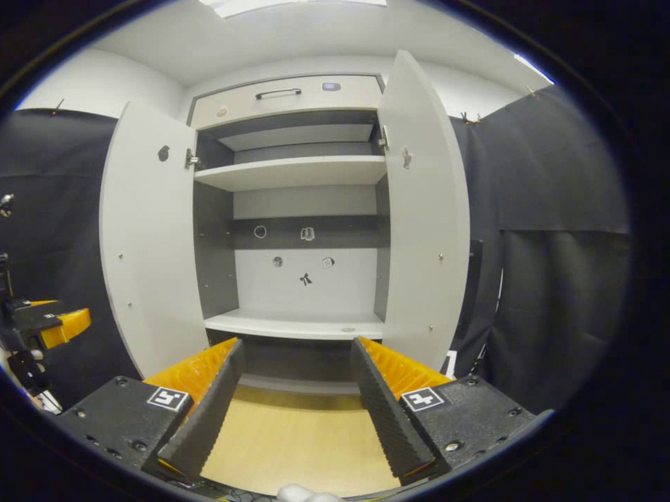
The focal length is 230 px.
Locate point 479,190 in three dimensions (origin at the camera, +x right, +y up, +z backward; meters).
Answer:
(0.737, 0.336, -0.914)

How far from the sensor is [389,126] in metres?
0.390

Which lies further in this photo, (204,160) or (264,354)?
(264,354)

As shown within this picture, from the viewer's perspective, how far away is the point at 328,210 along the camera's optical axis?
736mm

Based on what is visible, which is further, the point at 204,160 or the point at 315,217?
the point at 315,217

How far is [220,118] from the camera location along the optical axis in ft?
1.357

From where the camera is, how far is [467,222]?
0.688 feet

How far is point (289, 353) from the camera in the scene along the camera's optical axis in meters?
0.698

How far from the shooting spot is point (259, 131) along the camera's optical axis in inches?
19.83

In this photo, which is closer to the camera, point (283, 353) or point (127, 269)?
point (127, 269)

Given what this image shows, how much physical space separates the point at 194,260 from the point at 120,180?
0.322 m

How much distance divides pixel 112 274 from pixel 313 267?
0.612m

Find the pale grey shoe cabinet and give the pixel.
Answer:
(293,171)

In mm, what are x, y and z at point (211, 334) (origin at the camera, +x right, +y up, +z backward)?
(-377, -301, -582)

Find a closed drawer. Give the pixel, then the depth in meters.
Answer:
(286, 94), 0.407 meters

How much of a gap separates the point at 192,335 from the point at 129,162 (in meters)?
0.537

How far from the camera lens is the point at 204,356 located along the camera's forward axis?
0.105 metres

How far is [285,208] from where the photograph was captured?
74.4 cm

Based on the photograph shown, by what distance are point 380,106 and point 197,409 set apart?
59.1 centimetres
